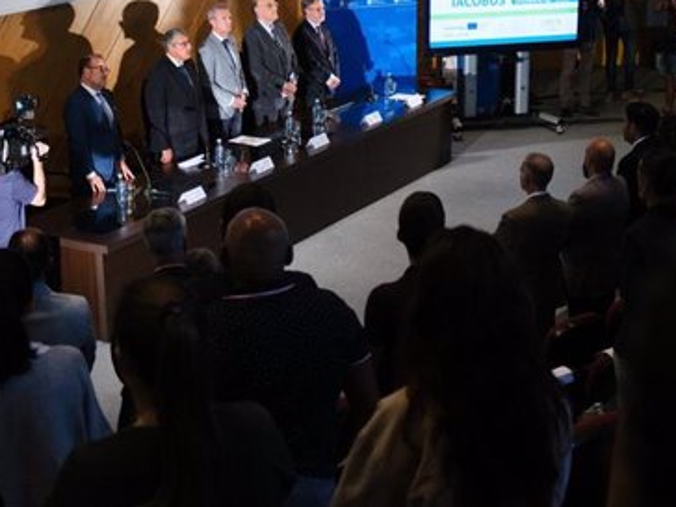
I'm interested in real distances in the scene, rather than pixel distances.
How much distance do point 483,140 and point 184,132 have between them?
3.41 meters

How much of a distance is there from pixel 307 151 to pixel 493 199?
152 cm

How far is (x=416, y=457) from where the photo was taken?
2.10 meters

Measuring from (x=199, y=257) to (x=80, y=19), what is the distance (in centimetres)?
409

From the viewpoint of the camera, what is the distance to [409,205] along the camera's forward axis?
4.22 metres

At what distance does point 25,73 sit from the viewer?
7561 millimetres

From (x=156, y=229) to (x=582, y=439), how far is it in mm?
1747

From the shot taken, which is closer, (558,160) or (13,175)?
(13,175)

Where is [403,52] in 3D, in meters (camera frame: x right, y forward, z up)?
(0.52, 9.95, 1.58)

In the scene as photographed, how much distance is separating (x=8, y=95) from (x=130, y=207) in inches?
51.8

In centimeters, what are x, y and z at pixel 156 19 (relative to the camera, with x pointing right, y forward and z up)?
(-122, 862, 158)

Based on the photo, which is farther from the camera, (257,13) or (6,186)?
(257,13)

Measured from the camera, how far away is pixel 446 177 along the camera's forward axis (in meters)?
9.26

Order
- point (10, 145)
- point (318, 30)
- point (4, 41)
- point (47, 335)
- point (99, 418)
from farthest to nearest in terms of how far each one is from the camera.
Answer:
point (318, 30), point (4, 41), point (10, 145), point (47, 335), point (99, 418)

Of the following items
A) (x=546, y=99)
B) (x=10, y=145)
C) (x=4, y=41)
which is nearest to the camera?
(x=10, y=145)

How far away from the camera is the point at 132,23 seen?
839 cm

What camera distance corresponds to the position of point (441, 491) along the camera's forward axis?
2.01 metres

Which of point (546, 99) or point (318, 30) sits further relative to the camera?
point (546, 99)

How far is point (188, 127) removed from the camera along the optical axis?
7632 millimetres

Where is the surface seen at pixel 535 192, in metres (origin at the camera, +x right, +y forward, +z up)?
(0.79, 5.03, 0.24)

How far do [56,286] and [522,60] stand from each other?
17.6ft

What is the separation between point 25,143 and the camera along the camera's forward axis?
19.7 feet

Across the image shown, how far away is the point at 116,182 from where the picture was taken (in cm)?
702
